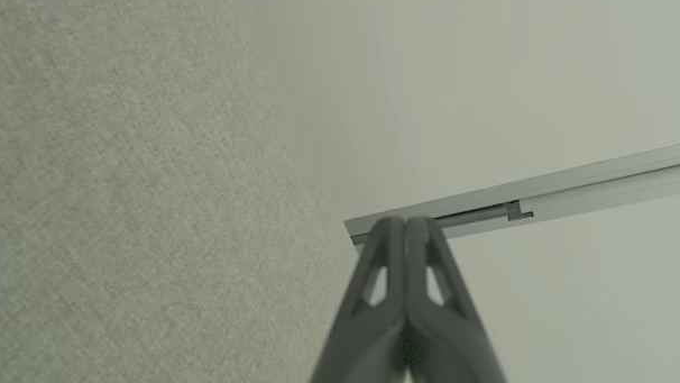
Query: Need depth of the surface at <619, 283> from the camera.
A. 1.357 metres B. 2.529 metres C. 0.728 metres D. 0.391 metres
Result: C.
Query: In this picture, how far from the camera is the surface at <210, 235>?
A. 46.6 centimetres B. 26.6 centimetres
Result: B.
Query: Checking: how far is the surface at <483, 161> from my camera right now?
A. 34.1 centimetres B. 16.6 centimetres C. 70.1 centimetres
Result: C.
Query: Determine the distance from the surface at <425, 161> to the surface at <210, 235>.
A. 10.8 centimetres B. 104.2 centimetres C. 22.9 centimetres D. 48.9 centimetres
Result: D.
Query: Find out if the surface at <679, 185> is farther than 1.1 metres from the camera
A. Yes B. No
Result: B.
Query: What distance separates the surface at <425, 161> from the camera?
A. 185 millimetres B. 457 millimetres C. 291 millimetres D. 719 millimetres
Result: D.
